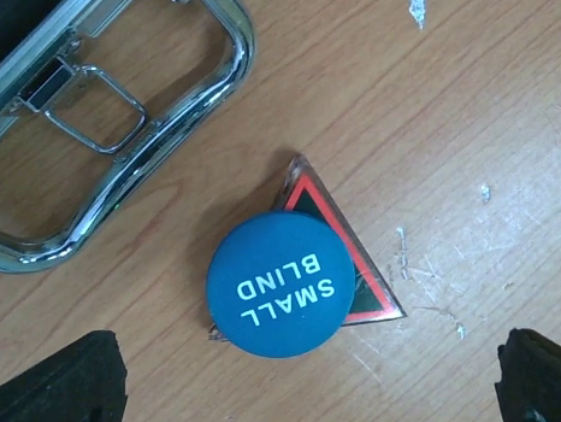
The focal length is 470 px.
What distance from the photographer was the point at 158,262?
160mm

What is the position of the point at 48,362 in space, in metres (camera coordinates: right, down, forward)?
(-0.038, 0.025, 0.080)

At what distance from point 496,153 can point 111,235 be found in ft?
0.451

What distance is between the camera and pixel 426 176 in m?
0.166

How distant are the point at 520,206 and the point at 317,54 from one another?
0.095 meters

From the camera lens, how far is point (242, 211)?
16.0 centimetres

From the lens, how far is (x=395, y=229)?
16.9 centimetres

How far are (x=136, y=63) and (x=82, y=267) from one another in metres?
0.068

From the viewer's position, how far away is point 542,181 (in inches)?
6.77

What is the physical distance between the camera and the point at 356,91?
15.7 centimetres

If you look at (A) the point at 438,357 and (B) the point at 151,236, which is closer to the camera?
(B) the point at 151,236

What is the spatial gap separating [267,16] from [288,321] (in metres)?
0.098

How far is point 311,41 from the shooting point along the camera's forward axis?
0.152 metres

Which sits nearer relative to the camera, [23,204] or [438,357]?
[23,204]

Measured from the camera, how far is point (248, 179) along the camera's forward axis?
158 mm

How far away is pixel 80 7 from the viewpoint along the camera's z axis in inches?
4.41

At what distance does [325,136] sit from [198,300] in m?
0.071

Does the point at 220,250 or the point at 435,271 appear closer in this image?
the point at 220,250

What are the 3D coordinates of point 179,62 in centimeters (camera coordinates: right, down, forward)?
(-3.2, -4.7, 14.8)

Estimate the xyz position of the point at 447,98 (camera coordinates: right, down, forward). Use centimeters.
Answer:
(5.9, -4.0, 16.1)

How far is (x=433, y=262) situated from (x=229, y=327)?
0.078m
